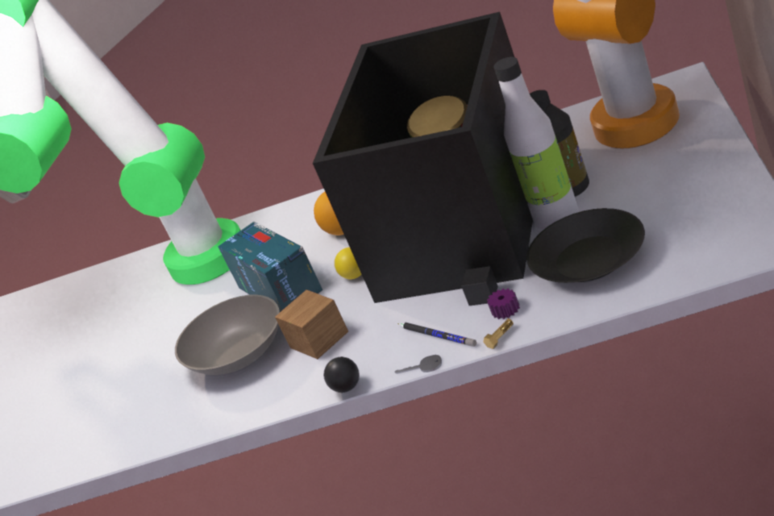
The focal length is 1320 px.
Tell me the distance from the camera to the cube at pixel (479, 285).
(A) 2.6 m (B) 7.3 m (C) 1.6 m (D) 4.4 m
C
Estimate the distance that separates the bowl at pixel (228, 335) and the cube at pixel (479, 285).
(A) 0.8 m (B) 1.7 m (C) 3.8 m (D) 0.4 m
D
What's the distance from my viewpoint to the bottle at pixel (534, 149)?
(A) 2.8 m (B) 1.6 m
B
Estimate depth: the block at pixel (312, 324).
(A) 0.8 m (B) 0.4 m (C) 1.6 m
C
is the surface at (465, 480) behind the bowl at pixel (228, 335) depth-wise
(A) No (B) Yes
B
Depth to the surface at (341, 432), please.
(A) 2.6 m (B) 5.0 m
A
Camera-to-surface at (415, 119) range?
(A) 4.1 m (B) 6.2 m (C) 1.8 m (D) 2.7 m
C
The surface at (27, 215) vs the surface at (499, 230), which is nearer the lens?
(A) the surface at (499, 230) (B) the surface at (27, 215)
A
